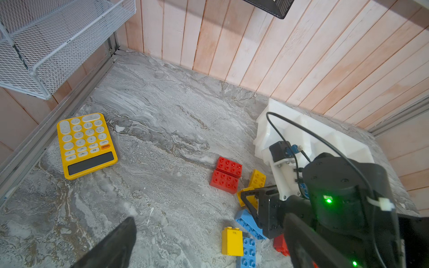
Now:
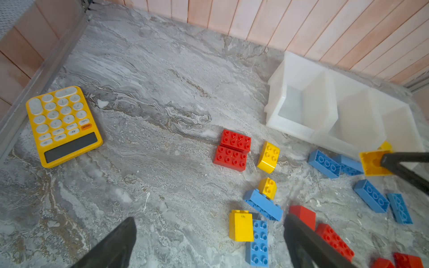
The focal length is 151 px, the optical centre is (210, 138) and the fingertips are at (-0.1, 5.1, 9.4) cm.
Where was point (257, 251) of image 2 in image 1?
[246, 266]
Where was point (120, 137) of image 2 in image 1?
[132, 158]
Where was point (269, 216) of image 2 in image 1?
[257, 236]
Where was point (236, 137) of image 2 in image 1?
[229, 164]
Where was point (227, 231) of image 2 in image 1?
[220, 247]
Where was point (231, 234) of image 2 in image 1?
[224, 249]
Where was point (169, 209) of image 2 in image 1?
[169, 223]
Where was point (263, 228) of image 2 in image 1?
[251, 246]
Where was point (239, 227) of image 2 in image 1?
[230, 242]
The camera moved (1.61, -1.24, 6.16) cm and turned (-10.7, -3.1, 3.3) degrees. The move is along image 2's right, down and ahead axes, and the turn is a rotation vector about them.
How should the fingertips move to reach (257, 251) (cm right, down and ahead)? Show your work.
Match in image 1: (246, 266)
Lens distortion: small
With the camera's turn undone = (246, 266) rotated by (10.7, 3.1, -3.3) degrees = (256, 223)
Shift in y = 223 - 251 = -28 px
Pixels from centre = 223 - 138 = 85 px
Depth = (focal length * move down - pixels from centre * move ahead) / shift = (151 * (-1.24) - 85 * 6.16) / (-28) = (-187.24 - 523.6) / (-28) = -710.84 / (-28) = 25.4 cm
Right of the camera ~ 7.9 cm
Down from the camera ~ 17.9 cm
Offset = (right, down, depth) - fingertips = (7.9, 17.9, 25.4) - (-0.1, 5.1, 9.4) = (8.0, 12.8, 16.0) cm
Between the fingers? no
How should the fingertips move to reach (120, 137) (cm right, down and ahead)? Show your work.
Match in image 1: (132, 158)
Lens distortion: small
With the camera's turn undone = (132, 158) rotated by (10.7, 3.1, -3.3) degrees = (143, 134)
Shift in x = 143 - 120 = 23 px
Pixels from centre = 143 - 210 = -67 px
Depth = (focal length * move right - pixels from centre * move ahead) / shift = (151 * 1.61 - (-67) * 6.16) / 23 = (243.11 - (-412.72)) / 23 = 655.83 / 23 = 28.5 cm
Right of the camera = (x - centre x) * depth / focal length = (120 - 210) * 28.5 / 151 = -17.0 cm
Down from the camera = (y - centre y) * depth / focal length = (137 - 138) * 28.5 / 151 = -0.2 cm
Offset = (right, down, depth) - fingertips = (-17.0, -0.2, 28.5) - (-0.1, 5.1, 9.4) = (-16.9, -5.3, 19.1) cm
Between the fingers? no
